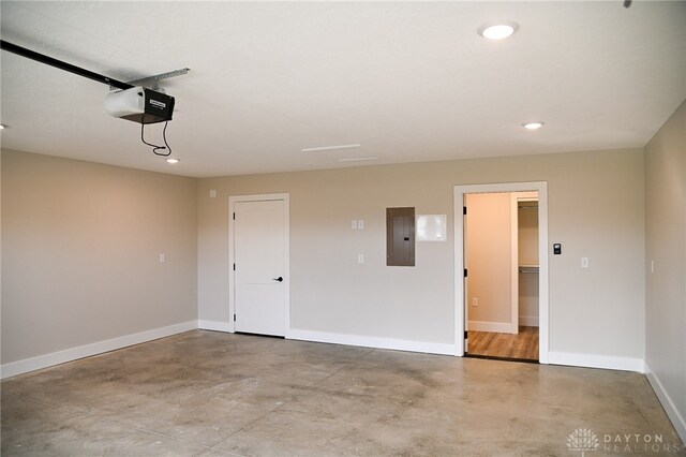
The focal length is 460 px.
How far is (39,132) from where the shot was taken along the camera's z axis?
13.4 feet

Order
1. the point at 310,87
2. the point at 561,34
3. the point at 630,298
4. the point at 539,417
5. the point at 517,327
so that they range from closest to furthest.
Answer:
the point at 561,34 < the point at 310,87 < the point at 539,417 < the point at 630,298 < the point at 517,327

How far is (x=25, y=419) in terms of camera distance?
3730 mm

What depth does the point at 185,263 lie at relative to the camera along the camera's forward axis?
7.11m

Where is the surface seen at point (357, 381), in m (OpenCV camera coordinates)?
(0.15, 1.55, 4.67)

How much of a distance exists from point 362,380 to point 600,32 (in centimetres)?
370

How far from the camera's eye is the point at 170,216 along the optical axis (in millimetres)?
6836

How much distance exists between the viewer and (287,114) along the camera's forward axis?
3.50m

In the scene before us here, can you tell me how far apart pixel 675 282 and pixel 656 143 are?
142cm

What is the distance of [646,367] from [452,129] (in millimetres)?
3190

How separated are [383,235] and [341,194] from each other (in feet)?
2.70

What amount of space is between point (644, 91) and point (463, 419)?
2697mm

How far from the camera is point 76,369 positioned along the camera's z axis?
5.09 metres

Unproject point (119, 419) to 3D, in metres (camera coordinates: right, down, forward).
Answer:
(-1.81, 1.55, 3.72)

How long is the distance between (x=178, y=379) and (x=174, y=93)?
10.1 feet

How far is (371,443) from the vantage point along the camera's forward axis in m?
3.28

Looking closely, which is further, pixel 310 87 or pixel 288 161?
pixel 288 161

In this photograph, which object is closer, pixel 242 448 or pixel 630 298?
pixel 242 448

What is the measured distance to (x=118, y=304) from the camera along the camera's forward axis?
19.7ft

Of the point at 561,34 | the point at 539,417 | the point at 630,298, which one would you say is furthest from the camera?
the point at 630,298

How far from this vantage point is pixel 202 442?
131 inches

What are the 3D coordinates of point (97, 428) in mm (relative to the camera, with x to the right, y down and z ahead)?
(-1904, 1547, 3561)

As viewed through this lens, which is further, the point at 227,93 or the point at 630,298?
the point at 630,298
